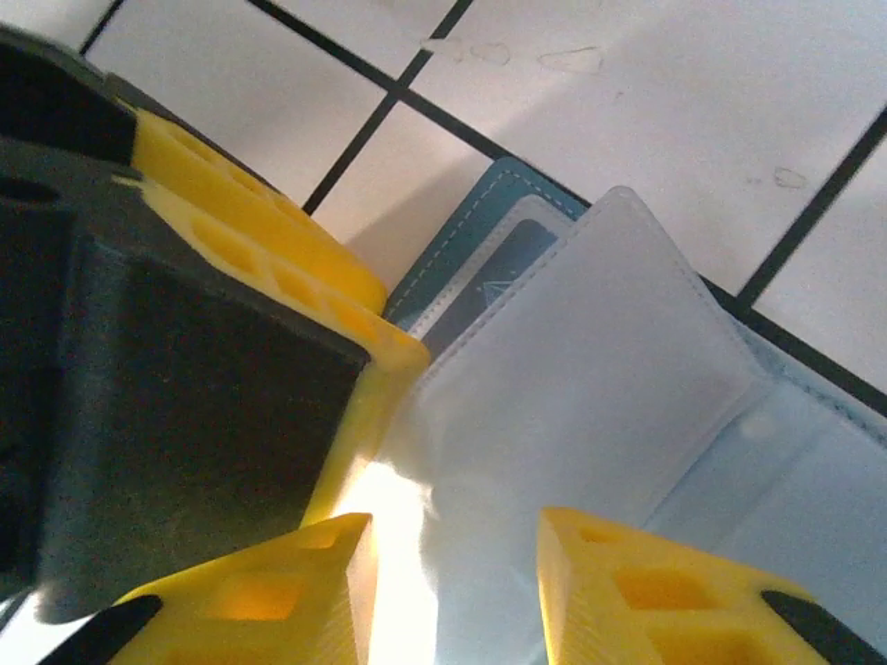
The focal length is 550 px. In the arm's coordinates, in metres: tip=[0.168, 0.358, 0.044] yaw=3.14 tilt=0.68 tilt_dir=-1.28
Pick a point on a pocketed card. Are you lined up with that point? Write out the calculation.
Pocketed card: pixel (534, 225)
Spot straight below the gripper: (480, 520)
Error right in the image ≈ 0.015 m
Error up in the image ≈ 0.063 m
Image right, in the arm's axes = (cos(yaw), sin(yaw)) = (cos(3.14), sin(3.14)) = (-1.000, 0.002)
Image up, in the arm's axes = (-sin(yaw), cos(yaw)) = (-0.002, -1.000)
Move = error right × image right + error up × image up = 0.015 × (-1.000, 0.002) + 0.063 × (-0.002, -1.000) = (-0.015, -0.063) m
Target = tip + move = (0.168, 0.358) + (-0.015, -0.063) = (0.153, 0.295) m
Distance to move = √((-0.015)² + (-0.063)²) = 0.065 m
Lined up (within 0.02 m)? 0.065 ≥ 0.02, so no
